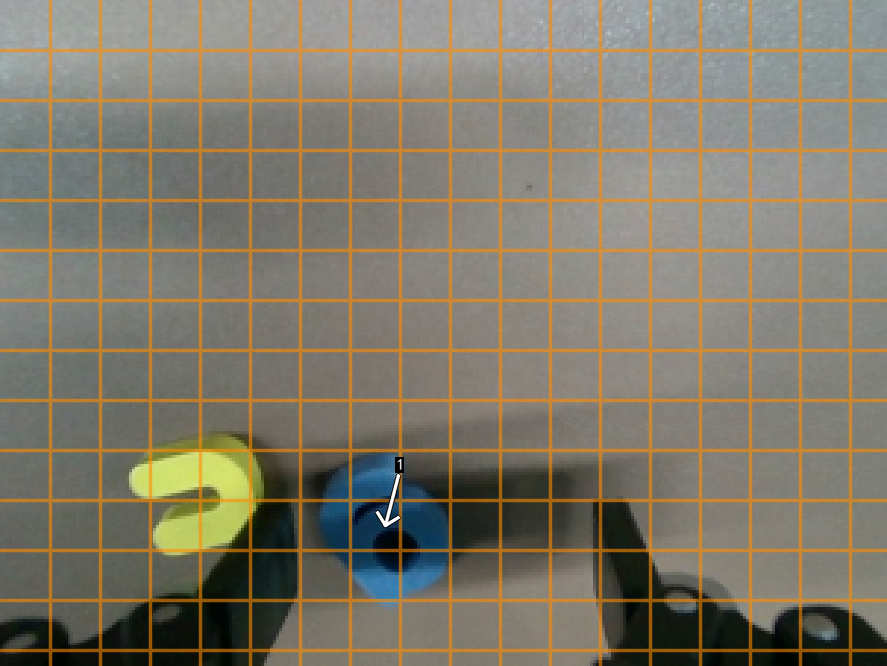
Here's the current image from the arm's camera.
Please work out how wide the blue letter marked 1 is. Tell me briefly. About 2.4 cm across.
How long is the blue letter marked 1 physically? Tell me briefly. Best guess, 3.4 cm.
